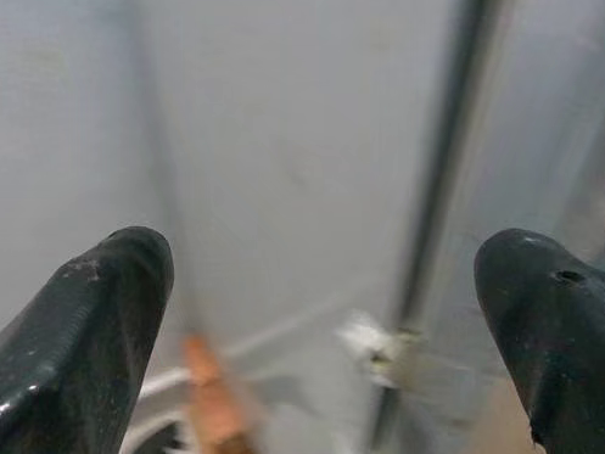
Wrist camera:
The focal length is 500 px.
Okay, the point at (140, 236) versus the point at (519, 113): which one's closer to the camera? the point at (140, 236)
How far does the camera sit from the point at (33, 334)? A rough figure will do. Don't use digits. six centimetres
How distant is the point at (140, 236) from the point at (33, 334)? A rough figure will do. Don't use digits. three centimetres
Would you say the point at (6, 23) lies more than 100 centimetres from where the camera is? no
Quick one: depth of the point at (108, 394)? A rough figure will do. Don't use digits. seven centimetres
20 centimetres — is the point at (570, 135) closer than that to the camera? yes
